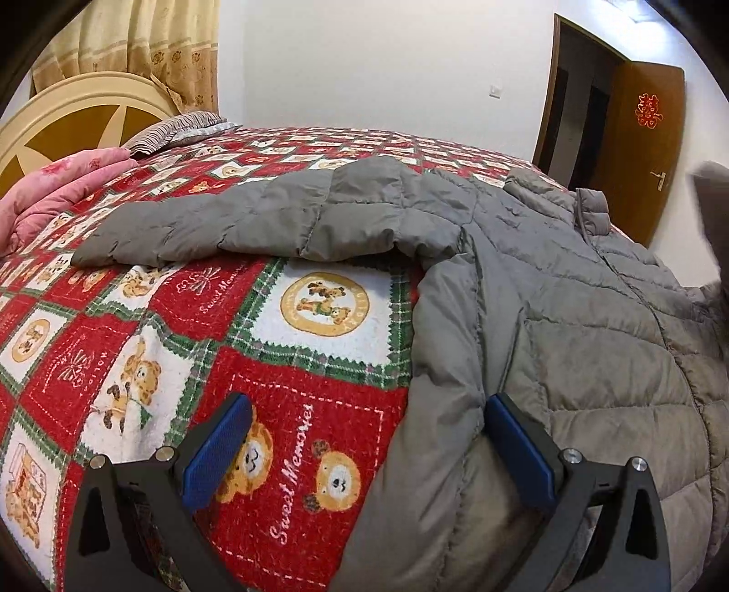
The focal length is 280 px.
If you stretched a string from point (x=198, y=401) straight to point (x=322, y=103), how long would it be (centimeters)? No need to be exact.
Just about 225 cm.
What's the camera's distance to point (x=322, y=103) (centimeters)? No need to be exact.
Its depth is about 165 cm.
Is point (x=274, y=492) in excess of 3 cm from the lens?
Yes
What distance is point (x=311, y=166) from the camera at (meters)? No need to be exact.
It's 0.41 m away.
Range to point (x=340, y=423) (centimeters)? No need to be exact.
It's 10 cm away.
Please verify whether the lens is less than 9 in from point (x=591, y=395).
Yes
